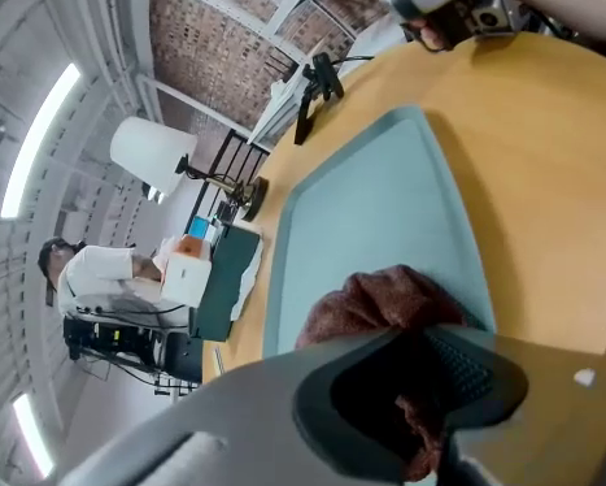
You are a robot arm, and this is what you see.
Who's farther from the camera here, the spot at pixel column 427, row 103 or the spot at pixel column 485, row 191?

the spot at pixel column 427, row 103

How far is the crumpled maroon-brown fabric cloth at column 369, row 299 to the spot at pixel column 427, row 103?

205 millimeters

What's the range from the camera to the crumpled maroon-brown fabric cloth at column 369, row 299?

118 millimeters

what depth is the spot at pixel column 360, row 287 at

123 millimeters

What distance separates the spot at pixel column 186, row 211 from the camera?

3669 millimeters

